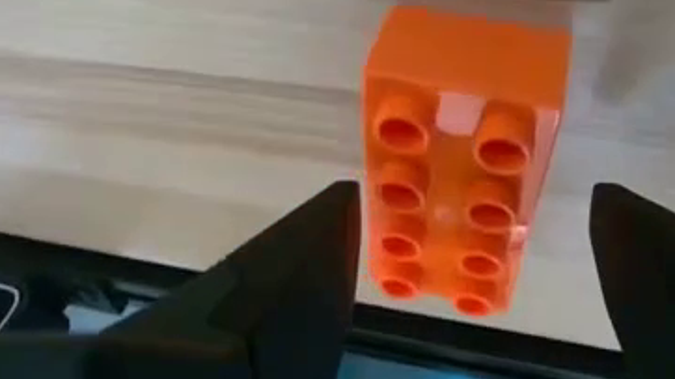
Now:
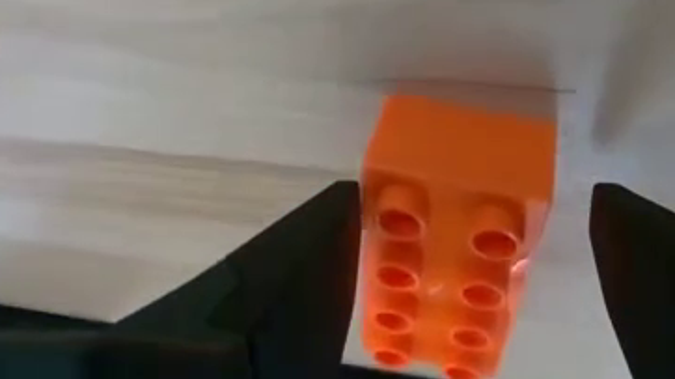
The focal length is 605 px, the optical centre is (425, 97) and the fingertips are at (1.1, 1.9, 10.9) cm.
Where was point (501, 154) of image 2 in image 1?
[513, 62]
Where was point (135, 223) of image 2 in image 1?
[141, 148]
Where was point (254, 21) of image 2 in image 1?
out of view
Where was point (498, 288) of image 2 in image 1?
[508, 207]
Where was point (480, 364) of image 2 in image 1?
[491, 293]
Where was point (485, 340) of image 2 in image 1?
[496, 267]
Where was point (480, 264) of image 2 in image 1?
[488, 179]
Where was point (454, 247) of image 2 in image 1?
[460, 162]
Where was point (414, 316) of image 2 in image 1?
[421, 241]
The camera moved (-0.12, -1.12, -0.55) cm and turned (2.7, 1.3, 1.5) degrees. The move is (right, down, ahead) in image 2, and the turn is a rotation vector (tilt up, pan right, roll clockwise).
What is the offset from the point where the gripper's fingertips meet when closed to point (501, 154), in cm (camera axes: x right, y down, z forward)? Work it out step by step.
Match in image 1: (513, 62)
Lens distortion: small
With the camera's turn undone = (513, 62) rotated by (-2.7, -1.3, -1.5) degrees = (498, 89)
Shift in y = 89 − 154 = -65 px
Pixels from centre = 89 − 97 = -8 px
Depth = (focal length × move down − pixels from centre × move ahead) / shift = (605 × (-1.12) − (-8) × (-0.55)) / (-65) = (-677.6 − 4.4) / (-65) = -682 / (-65) = 10.5 cm
Right of the camera = (x − centre x) × depth / focal length = (501 − 425) × 10.5 / 605 = 1.3 cm
Down from the camera = (y − centre y) × depth / focal length = (154 − 97) × 10.5 / 605 = 1.0 cm
From the fingertips = (right, down, depth) − fingertips = (1.3, 1.0, 10.5) − (1.1, 1.9, 10.9) = (0.2, -0.9, -0.4) cm
Between the fingers? yes
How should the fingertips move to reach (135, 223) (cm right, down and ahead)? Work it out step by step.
Match in image 1: (141, 148)
Lens distortion: small
With the camera's turn undone = (141, 148) rotated by (-2.7, -1.3, -1.5) degrees = (124, 185)
Shift in y = 185 − 223 = -38 px
Pixels from centre = 185 − 97 = 88 px
Depth = (focal length × move down − pixels from centre × move ahead) / shift = (605 × (-1.12) − 88 × (-0.55)) / (-38) = (-677.6 − (-48.4)) / (-38) = -629.2 / (-38) = 16.6 cm
Right of the camera = (x − centre x) × depth / focal length = (135 − 425) × 16.6 / 605 = -8.0 cm
Down from the camera = (y − centre y) × depth / focal length = (223 − 97) × 16.6 / 605 = 3.5 cm
From the fingertips = (right, down, depth) − fingertips = (-8.0, 3.5, 16.6) − (1.1, 1.9, 10.9) = (-9.1, 1.6, 5.7) cm
Between the fingers? no
